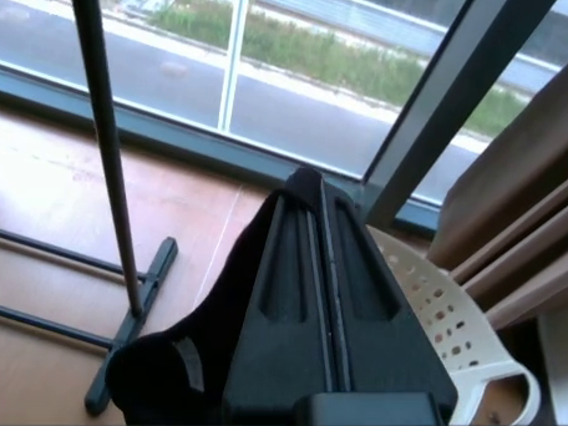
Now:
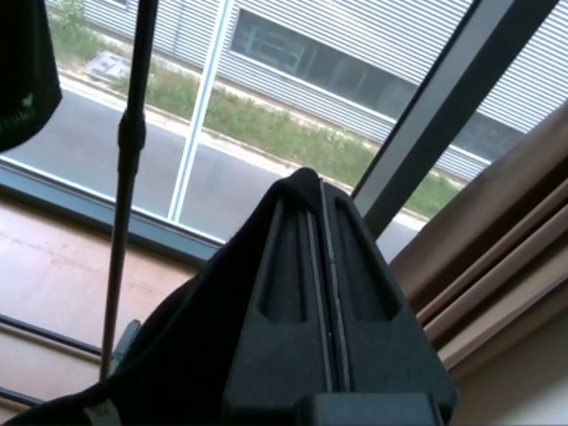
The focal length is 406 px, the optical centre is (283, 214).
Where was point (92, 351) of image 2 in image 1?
[122, 273]
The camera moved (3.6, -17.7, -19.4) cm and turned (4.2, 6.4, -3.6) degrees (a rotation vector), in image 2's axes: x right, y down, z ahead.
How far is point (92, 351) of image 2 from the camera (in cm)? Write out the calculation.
Same point in image 1: (122, 273)
Lens distortion: small
Without the rotation = (122, 273) rotated by (-4.2, -6.4, 3.6) degrees = (60, 295)
Shift in y = 295 - 351 = -56 px
Pixels from centre = 295 - 214 = 81 px
Depth = (focal length * move down - pixels from centre * move ahead) / shift = (406 * (-17.7) - 81 * (-19.4)) / (-56) = (-7186.2 - (-1571.4)) / (-56) = -5614.8 / (-56) = 100.3 cm
